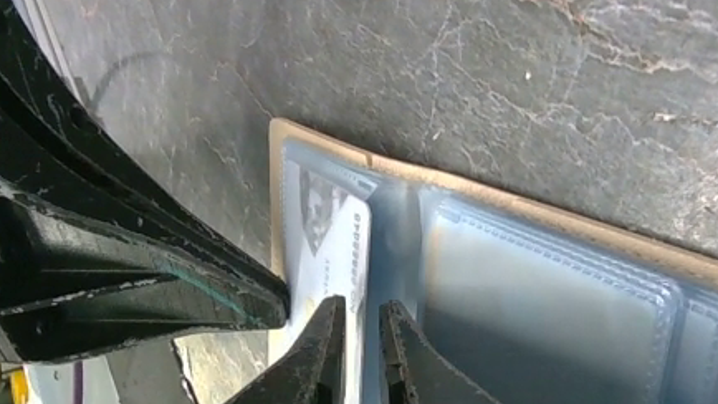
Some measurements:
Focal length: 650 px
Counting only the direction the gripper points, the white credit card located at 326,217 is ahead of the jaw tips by 0.030 m.
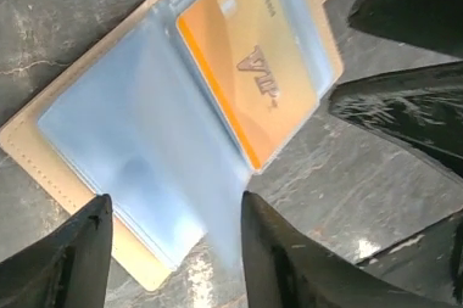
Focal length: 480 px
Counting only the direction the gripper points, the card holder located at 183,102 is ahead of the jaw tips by 0.066 m.
